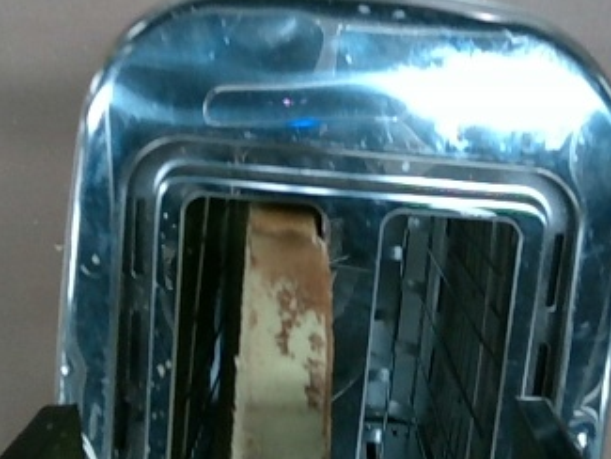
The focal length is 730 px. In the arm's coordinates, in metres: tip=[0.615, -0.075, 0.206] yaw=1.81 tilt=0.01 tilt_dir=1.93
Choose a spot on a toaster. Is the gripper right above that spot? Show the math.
Toaster: at (452, 142)
Going straight down, the gripper lands at: (298, 414)
Offset right in the image ~ 0.039 m
Offset up in the image ~ 0.058 m
Image right, in the arm's axes = (cos(yaw), sin(yaw)) = (cos(1.81), sin(1.81)) = (-0.237, 0.972)
Image up, in the arm's axes = (-sin(yaw), cos(yaw)) = (-0.972, -0.237)
Move = offset right * image right + offset up * image up = 0.039 * (-0.237, 0.972) + 0.058 * (-0.972, -0.237) = (-0.066, 0.024) m
Goal = tip + move = (0.615, -0.075) + (-0.066, 0.024) = (0.549, -0.051) m
Length of the move = sqrt((-0.066)**2 + 0.024**2) = 0.070 m
Lined up (within 0.02 m)? 0.070 >= 0.02, so no
